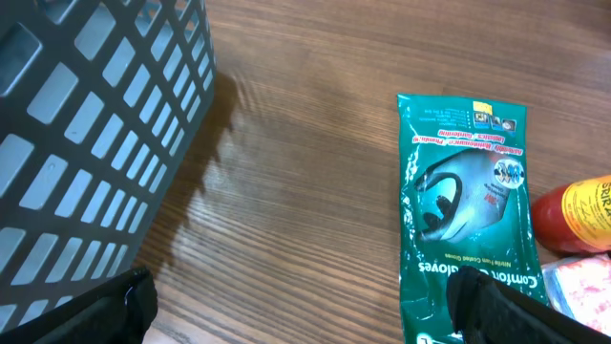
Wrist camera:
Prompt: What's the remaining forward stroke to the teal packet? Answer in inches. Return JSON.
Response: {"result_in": 7.3}

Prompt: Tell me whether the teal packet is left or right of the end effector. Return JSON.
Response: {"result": "right"}

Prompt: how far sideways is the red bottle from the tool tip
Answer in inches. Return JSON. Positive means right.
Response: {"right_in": 8.9}

